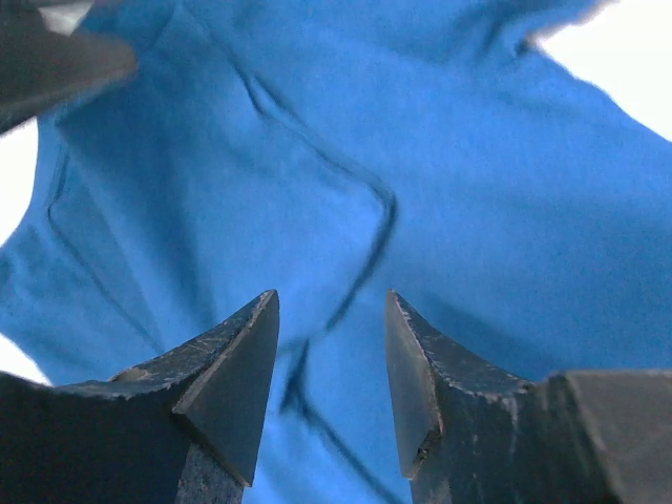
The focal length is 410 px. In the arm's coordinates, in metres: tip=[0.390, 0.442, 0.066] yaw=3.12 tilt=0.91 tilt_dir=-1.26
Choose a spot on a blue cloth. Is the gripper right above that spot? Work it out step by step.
Blue cloth: at (330, 152)
Where the gripper would land: (370, 287)
Error right in the image ~ -0.017 m
Error up in the image ~ 0.061 m
Image right, in the arm's axes = (cos(yaw), sin(yaw)) = (cos(3.12), sin(3.12)) = (-1.000, 0.022)
Image up, in the arm's axes = (-sin(yaw), cos(yaw)) = (-0.022, -1.000)
Move = error right * image right + error up * image up = -0.017 * (-1.000, 0.022) + 0.061 * (-0.022, -1.000) = (0.016, -0.061) m
New position = tip + move = (0.390, 0.442) + (0.016, -0.061) = (0.406, 0.381) m
Distance to move = sqrt(0.016**2 + (-0.061)**2) = 0.063 m
Lined up (within 0.02 m)? 0.063 >= 0.02, so no
